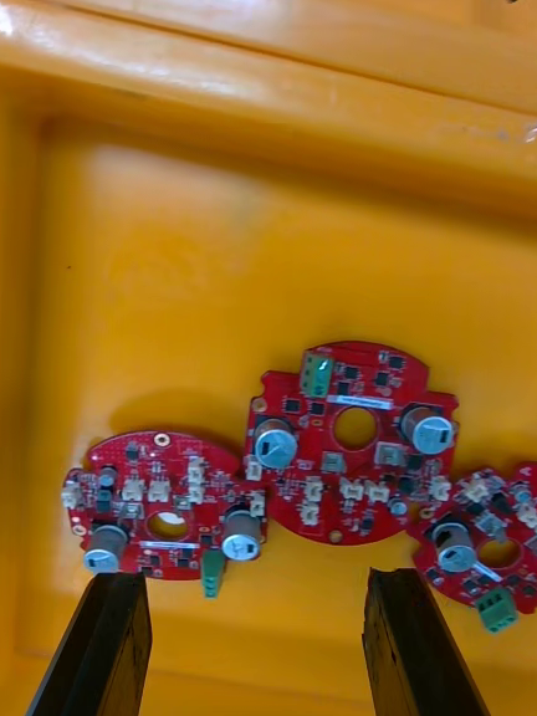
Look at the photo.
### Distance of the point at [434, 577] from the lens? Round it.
Close to 24 centimetres.

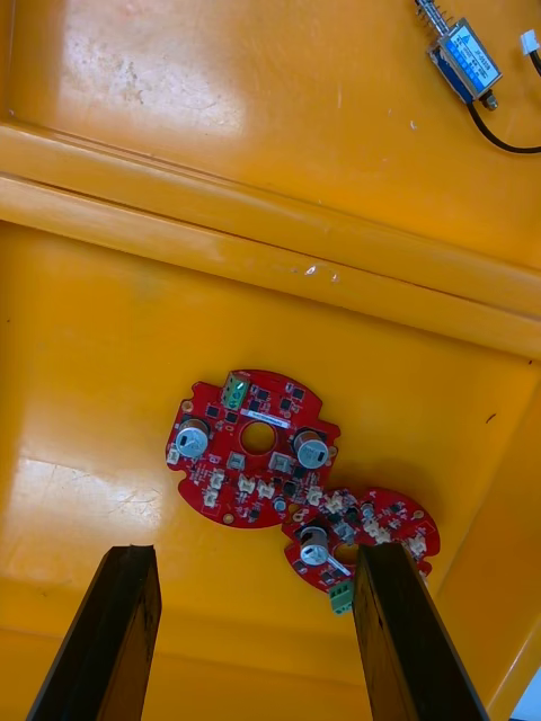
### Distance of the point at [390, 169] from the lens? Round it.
Close to 21 centimetres.

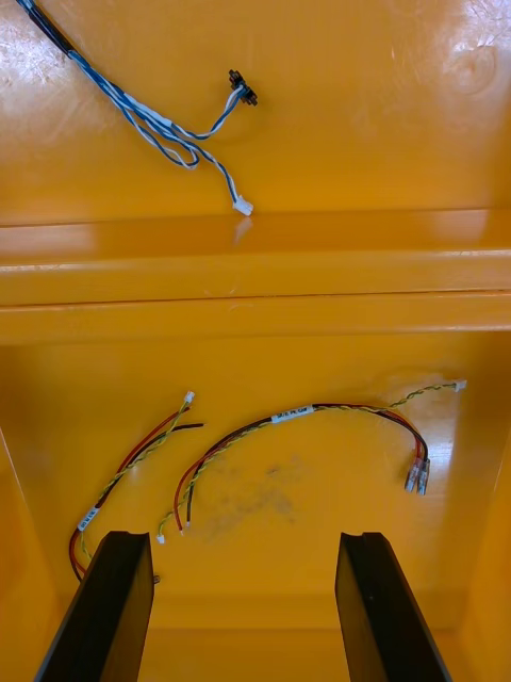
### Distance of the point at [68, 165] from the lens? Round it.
Close to 19 centimetres.

